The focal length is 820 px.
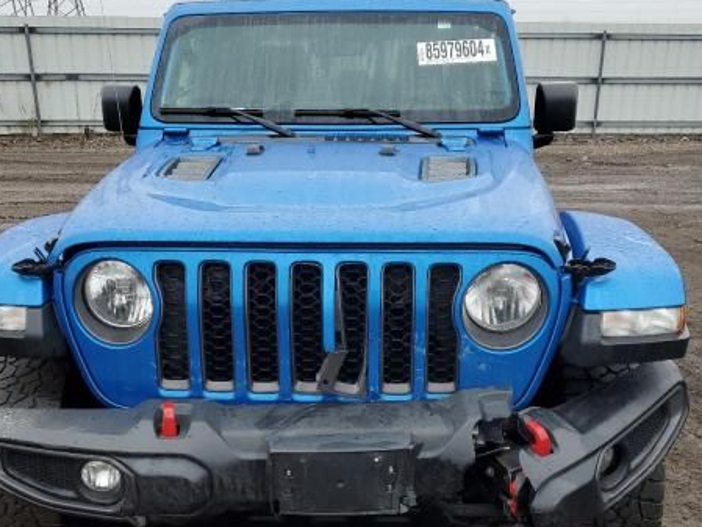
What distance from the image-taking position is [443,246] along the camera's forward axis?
2.31 metres

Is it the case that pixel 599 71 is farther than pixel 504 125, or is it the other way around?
pixel 599 71

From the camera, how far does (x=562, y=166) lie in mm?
13986

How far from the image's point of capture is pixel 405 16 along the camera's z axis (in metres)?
3.86

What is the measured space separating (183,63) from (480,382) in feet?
7.35

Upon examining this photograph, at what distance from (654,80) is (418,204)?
16364mm

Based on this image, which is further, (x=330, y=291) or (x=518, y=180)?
(x=518, y=180)

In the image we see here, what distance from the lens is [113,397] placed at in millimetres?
2509

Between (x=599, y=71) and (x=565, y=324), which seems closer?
(x=565, y=324)

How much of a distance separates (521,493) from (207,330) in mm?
988

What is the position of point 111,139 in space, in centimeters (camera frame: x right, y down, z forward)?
(-488, -251, 1676)

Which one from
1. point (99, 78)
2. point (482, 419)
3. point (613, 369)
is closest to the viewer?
point (482, 419)

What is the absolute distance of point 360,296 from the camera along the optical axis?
2348 mm

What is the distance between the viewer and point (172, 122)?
3700 mm

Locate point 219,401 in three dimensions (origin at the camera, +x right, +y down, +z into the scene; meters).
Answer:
(-0.39, 0.41, 2.41)

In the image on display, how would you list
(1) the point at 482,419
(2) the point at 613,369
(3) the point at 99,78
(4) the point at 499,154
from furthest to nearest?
(3) the point at 99,78
(4) the point at 499,154
(2) the point at 613,369
(1) the point at 482,419

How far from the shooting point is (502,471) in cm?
213

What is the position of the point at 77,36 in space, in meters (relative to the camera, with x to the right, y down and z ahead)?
(-5.37, -4.44, 16.20)

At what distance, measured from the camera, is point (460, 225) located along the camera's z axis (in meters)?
2.37

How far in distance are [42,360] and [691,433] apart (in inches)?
126

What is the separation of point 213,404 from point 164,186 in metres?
0.88

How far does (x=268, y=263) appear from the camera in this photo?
2332mm

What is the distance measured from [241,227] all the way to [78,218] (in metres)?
0.56
